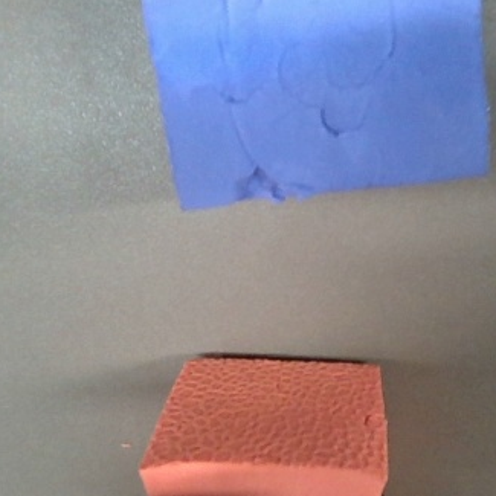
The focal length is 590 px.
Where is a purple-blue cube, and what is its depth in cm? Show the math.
Location: (318, 66)
Edges: (155, 78), (484, 60)
Size in pixels = sqrt((484 - 155)^2 + (78 - 60)^2) = 329 px
True size ≈ 6.1 cm
Distance = focal length * true size / size in pixels = 590 * 6.1 / 329 = 10.9 cm
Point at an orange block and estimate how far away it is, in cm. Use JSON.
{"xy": [267, 434], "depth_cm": 14.4}
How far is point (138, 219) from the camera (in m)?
0.179
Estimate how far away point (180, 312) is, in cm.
18.8
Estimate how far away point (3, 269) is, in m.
0.186
